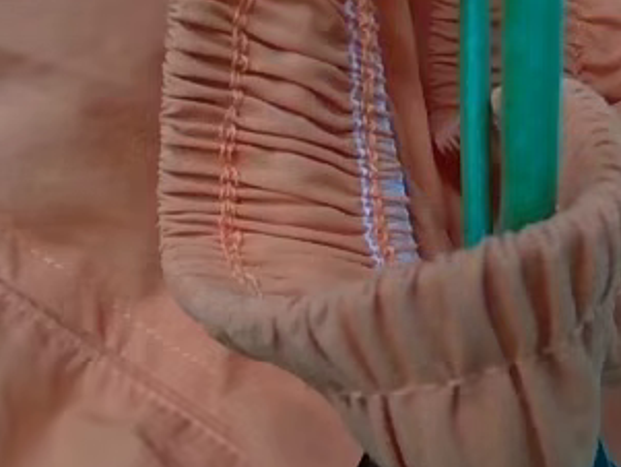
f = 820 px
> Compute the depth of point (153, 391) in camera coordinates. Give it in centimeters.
That's 10.9cm.
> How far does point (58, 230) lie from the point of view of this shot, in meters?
Approximately 0.116m.
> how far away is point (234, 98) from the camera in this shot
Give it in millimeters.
The camera is 97mm from point (234, 98).
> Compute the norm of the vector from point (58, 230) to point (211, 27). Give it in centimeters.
The distance is about 3.8cm.
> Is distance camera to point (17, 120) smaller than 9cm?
no
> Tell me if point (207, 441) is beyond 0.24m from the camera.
no
